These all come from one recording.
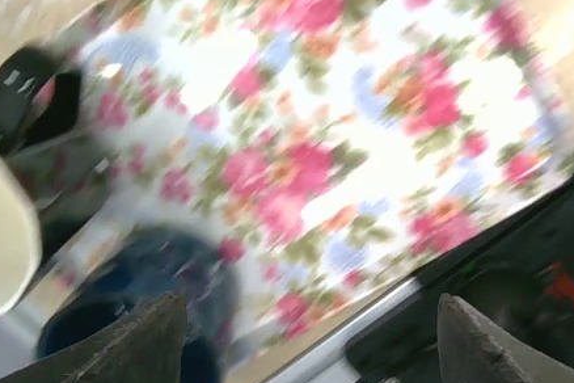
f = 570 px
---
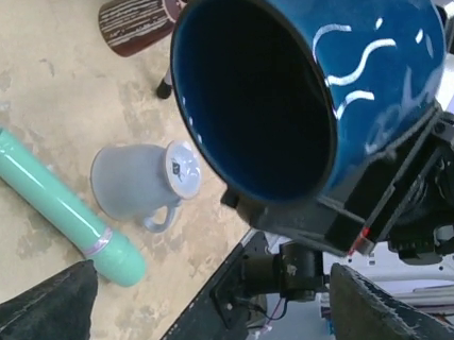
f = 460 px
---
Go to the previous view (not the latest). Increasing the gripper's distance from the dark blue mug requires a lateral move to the right.
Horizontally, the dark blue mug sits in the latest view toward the right.
